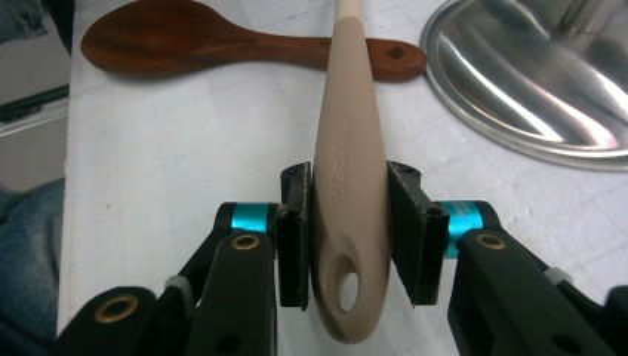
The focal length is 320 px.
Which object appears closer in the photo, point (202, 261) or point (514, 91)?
point (202, 261)

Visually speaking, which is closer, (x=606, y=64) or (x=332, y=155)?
(x=332, y=155)

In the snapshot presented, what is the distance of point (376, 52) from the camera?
17.1 cm

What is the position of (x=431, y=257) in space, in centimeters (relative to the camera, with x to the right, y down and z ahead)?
(2.6, 1.8, 7.0)

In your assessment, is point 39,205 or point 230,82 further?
point 39,205

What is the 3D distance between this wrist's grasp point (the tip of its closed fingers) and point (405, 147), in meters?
0.058

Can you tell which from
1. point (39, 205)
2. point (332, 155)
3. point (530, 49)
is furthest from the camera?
point (39, 205)

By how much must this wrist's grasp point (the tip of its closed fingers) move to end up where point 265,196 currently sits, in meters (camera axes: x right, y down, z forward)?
(-0.031, 0.002, 0.036)

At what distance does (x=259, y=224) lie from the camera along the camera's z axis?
7.4cm

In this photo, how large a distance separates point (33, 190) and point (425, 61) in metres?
0.330

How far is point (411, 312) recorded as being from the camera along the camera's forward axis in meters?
0.117

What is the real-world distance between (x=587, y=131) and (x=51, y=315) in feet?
1.089

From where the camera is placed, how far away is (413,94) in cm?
17.1

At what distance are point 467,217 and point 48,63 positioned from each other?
5.713 feet

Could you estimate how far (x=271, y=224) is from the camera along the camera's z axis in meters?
0.074

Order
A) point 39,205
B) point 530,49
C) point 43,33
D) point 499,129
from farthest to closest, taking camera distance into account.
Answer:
1. point 39,205
2. point 43,33
3. point 530,49
4. point 499,129

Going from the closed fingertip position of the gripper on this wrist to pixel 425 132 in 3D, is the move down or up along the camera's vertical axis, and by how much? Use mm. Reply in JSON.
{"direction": "up", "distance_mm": 28}

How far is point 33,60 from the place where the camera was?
1.336 metres

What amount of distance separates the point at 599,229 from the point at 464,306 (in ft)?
0.327

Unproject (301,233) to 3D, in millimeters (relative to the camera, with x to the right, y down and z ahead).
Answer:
(-3, 13, 72)

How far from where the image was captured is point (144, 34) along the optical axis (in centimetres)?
21.2

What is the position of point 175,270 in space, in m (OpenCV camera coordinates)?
(-0.059, 0.040, 0.135)

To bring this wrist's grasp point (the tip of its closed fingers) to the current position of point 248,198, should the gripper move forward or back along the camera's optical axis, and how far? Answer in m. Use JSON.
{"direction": "forward", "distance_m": 0.037}

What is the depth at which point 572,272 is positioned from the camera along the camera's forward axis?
11.8cm

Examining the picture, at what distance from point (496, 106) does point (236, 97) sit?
0.451 feet

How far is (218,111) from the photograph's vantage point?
18.0 cm

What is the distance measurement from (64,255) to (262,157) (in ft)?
0.328
